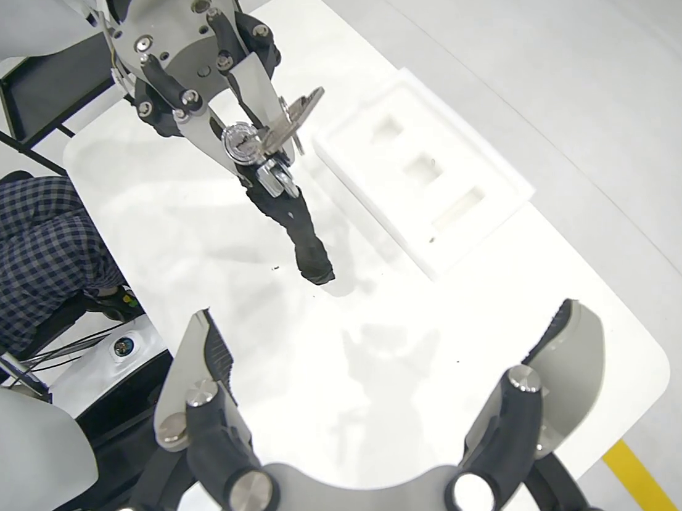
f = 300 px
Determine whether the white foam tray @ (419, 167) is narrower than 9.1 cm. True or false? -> false
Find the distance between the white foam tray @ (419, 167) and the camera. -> 0.461 m
